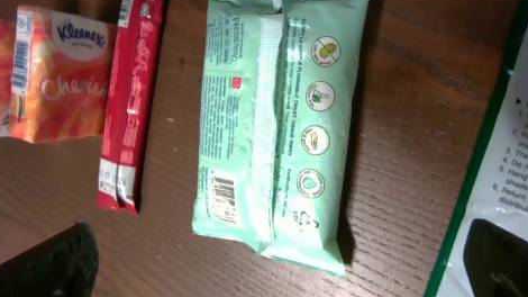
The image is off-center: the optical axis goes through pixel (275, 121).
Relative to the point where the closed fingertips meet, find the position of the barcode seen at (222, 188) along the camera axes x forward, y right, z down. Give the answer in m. (0.084, -0.025, -0.002)
